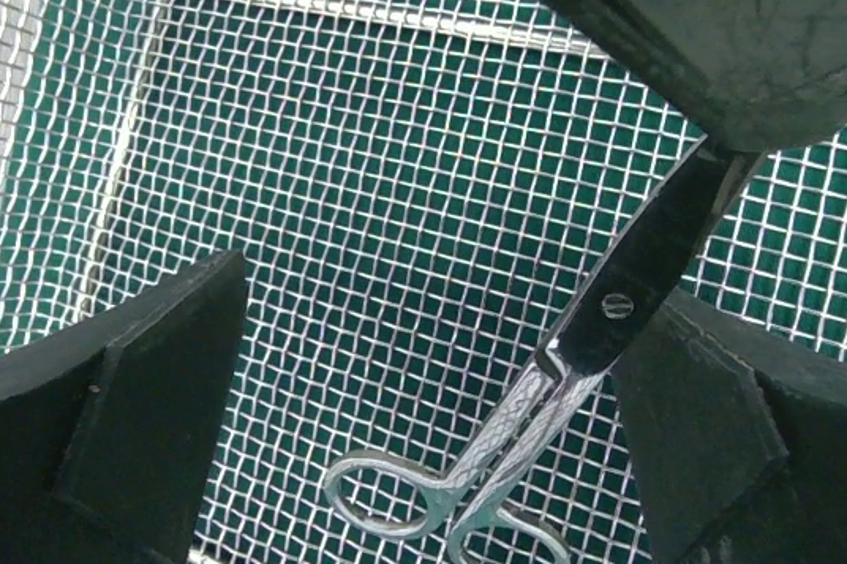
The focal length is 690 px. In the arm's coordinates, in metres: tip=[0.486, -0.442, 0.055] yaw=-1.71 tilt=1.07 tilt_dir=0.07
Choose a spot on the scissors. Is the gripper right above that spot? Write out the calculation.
Scissors: pixel (636, 275)
Where the gripper would land: (453, 274)
Gap right in the image ≈ 0.048 m
Gap up in the image ≈ -0.003 m
Image right, in the arm's axes = (cos(yaw), sin(yaw)) = (cos(-1.71), sin(-1.71)) = (-0.139, -0.990)
Image up, in the arm's axes = (-sin(yaw), cos(yaw)) = (0.990, -0.139)
Move = gap right × image right + gap up × image up = 0.048 × (-0.139, -0.990) + (-0.003) × (0.990, -0.139) = (-0.010, -0.047) m
Goal = tip + move = (0.486, -0.442) + (-0.010, -0.047) = (0.476, -0.489) m
Length of the move = √((-0.010)² + (-0.047)²) = 0.048 m
Lined up (within 0.02 m)? 0.048 ≥ 0.02, so no
